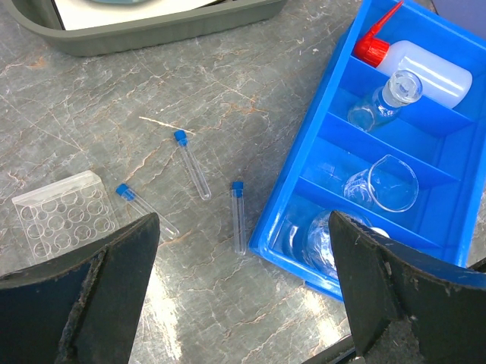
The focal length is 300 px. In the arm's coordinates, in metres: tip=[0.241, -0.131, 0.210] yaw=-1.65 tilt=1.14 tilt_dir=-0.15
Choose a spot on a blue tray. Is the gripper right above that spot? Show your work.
Blue tray: at (437, 139)
Going straight down, the gripper lands at: (220, 243)
Error right in the picture: about 0.297 m
Error up in the picture: about 0.140 m
Picture right, in the arm's axes = (cos(yaw), sin(yaw)) = (cos(-1.65), sin(-1.65)) = (-0.079, -0.997)
Picture up, in the arm's axes = (-sin(yaw), cos(yaw)) = (0.997, -0.079)
Move = error right * picture right + error up * picture up = 0.297 * (-0.079, -0.997) + 0.140 * (0.997, -0.079) = (0.116, -0.307) m
Target = tip + move = (0.241, -0.131) + (0.116, -0.307) = (0.357, -0.438) m
Length of the move = sqrt(0.116^2 + (-0.307)^2) = 0.328 m
Lined up (within 0.02 m)? 0.328 >= 0.02, so no
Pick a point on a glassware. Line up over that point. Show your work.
Glassware: at (380, 108)
Going straight down, the gripper lands at: (220, 243)
Error right in the picture: about 0.178 m
Error up in the picture: about 0.150 m
Picture right, in the arm's axes = (cos(yaw), sin(yaw)) = (cos(-1.65), sin(-1.65)) = (-0.079, -0.997)
Picture up, in the arm's axes = (-sin(yaw), cos(yaw)) = (0.997, -0.079)
Move = error right * picture right + error up * picture up = 0.178 * (-0.079, -0.997) + 0.150 * (0.997, -0.079) = (0.135, -0.189) m
Target = tip + move = (0.241, -0.131) + (0.135, -0.189) = (0.376, -0.320) m
Length of the move = sqrt(0.135^2 + (-0.189)^2) = 0.232 m
Lined up before the move (within 0.02 m)? 0.232 >= 0.02, so no
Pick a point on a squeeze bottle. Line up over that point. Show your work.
Squeeze bottle: at (446, 81)
Going straight down, the gripper lands at: (220, 243)
Error right in the picture: about 0.275 m
Error up in the picture: about 0.195 m
Picture right, in the arm's axes = (cos(yaw), sin(yaw)) = (cos(-1.65), sin(-1.65)) = (-0.079, -0.997)
Picture up, in the arm's axes = (-sin(yaw), cos(yaw)) = (0.997, -0.079)
Move = error right * picture right + error up * picture up = 0.275 * (-0.079, -0.997) + 0.195 * (0.997, -0.079) = (0.173, -0.290) m
Target = tip + move = (0.241, -0.131) + (0.173, -0.290) = (0.414, -0.421) m
Length of the move = sqrt(0.173^2 + (-0.290)^2) = 0.338 m
Lined up before the move (within 0.02 m)? 0.338 >= 0.02, so no
